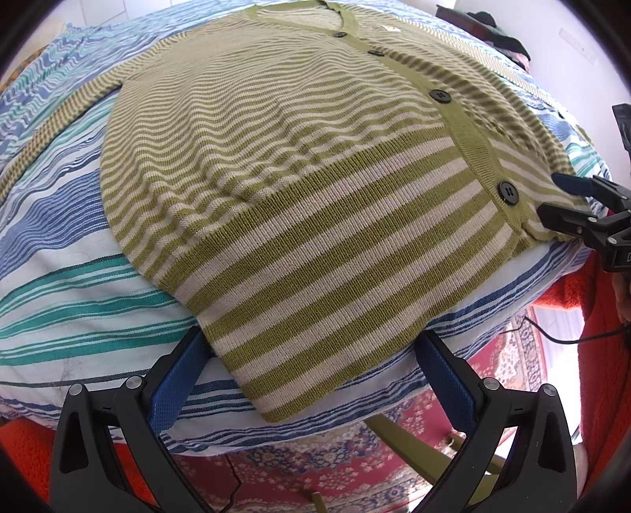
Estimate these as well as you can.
Which one's further back, the surface at (x=442, y=258) or the surface at (x=239, y=77)?
[A] the surface at (x=239, y=77) [B] the surface at (x=442, y=258)
[A]
Where along the depth axis is the surface at (x=416, y=236), counting from the camera?
[A] 8.5 centimetres [B] 25.2 centimetres [C] 17.5 centimetres [D] 12.2 centimetres
[A]
Depth to the surface at (x=275, y=150), please.
[A] 5.3 centimetres [B] 3.1 centimetres [C] 9.3 centimetres [D] 1.8 centimetres
[C]
Quick one: depth of the surface at (x=344, y=317)?
[A] 7.7 centimetres [B] 3.1 centimetres [C] 12.2 centimetres [D] 4.9 centimetres
[A]
does the surface at (x=416, y=366) exceed 4 centimetres in distance from the camera
[A] No [B] Yes
[B]
